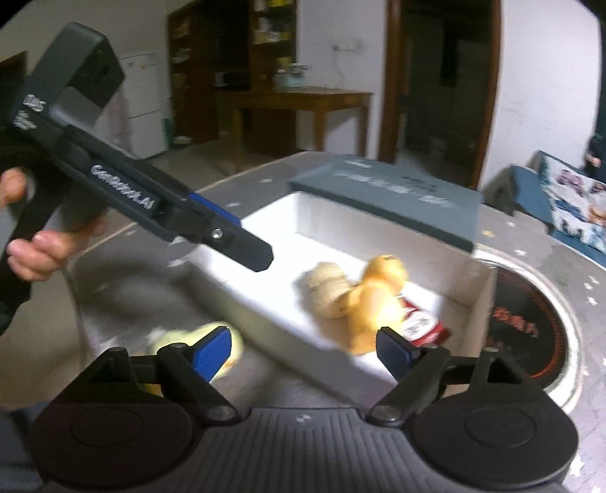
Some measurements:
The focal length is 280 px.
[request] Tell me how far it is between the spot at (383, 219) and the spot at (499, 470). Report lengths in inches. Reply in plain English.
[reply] About 12 inches, straight-line.
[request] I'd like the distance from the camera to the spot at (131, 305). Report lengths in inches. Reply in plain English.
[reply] About 11 inches from the camera.
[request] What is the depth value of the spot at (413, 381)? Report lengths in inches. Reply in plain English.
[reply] I'd estimate 3 inches.
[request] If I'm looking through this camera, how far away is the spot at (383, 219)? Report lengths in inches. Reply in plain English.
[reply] That's 12 inches.
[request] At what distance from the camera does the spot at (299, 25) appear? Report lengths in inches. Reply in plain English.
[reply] Estimated at 55 inches.
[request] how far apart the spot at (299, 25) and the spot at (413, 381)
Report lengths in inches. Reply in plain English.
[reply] Approximately 82 inches.
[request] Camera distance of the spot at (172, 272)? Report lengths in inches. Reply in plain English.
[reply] Roughly 14 inches from the viewpoint.
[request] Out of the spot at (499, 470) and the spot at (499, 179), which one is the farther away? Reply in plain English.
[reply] My answer is the spot at (499, 179).
